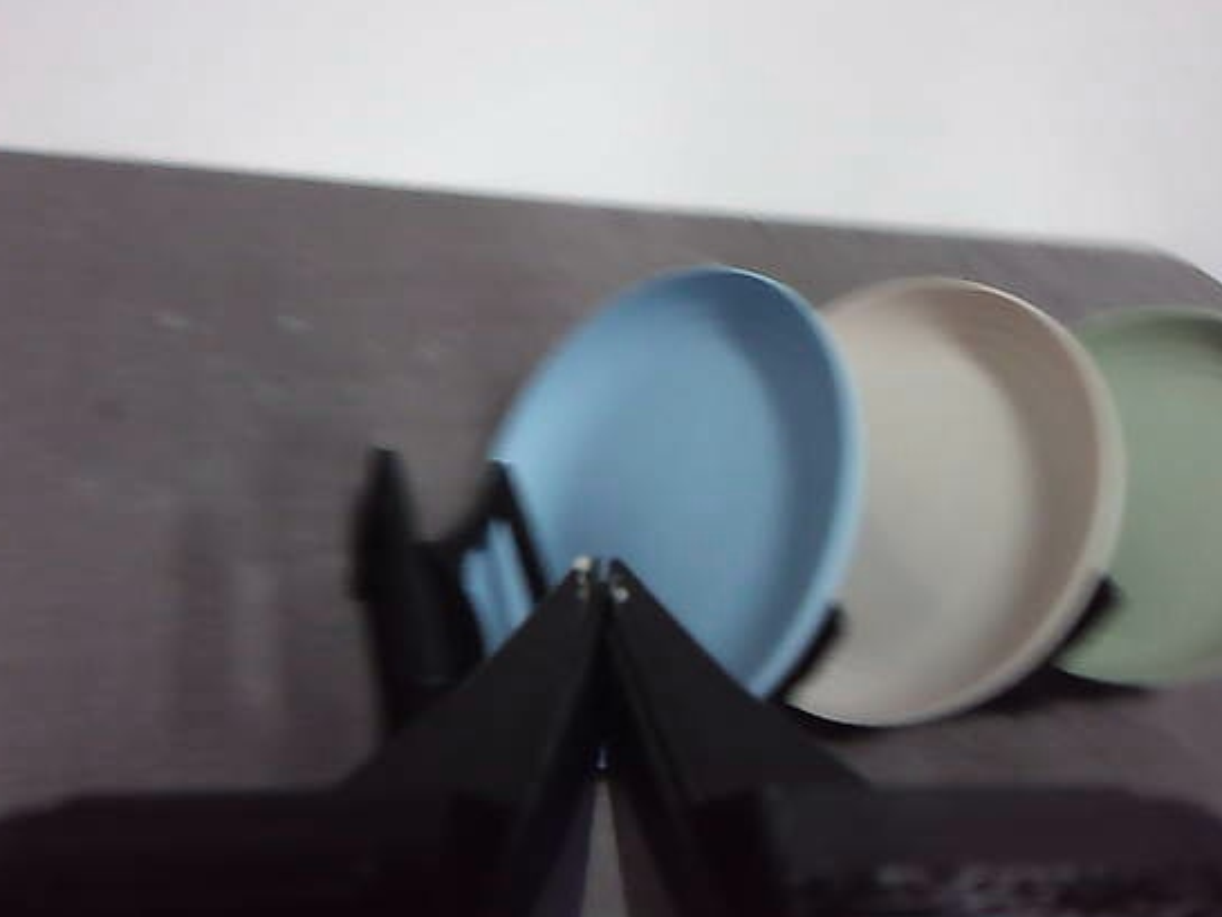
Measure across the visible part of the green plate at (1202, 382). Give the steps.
True size ≈ 19.2 cm
Opposite edges: (1177, 679), (1199, 310)
Apparent size = √((1199 − 1177)² + (679 − 310)²) = 370 px
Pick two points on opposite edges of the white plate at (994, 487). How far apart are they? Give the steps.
True size ≈ 18.4 cm
Opposite edges: (946, 715), (981, 286)
Apparent size = √((981 − 946)² + (715 − 286)²) = 430 px
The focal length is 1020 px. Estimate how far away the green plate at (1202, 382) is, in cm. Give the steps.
Distance = focal length × true size ÷ apparent size = 1020 × 19.2 ÷ 370 = 52.9 cm
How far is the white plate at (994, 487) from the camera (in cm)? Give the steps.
Distance = focal length × true size ÷ apparent size = 1020 × 18.4 ÷ 430 = 43.6 cm
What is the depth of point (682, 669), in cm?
9.9
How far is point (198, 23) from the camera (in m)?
0.681
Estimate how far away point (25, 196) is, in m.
0.644
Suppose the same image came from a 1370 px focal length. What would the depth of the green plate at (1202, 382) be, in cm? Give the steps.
Distance = focal length × true size ÷ apparent size = 1370 × 19.2 ÷ 370 = 71.1 cm
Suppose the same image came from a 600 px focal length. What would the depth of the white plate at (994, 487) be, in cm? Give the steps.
Distance = focal length × true size ÷ apparent size = 600 × 18.4 ÷ 430 = 25.7 cm
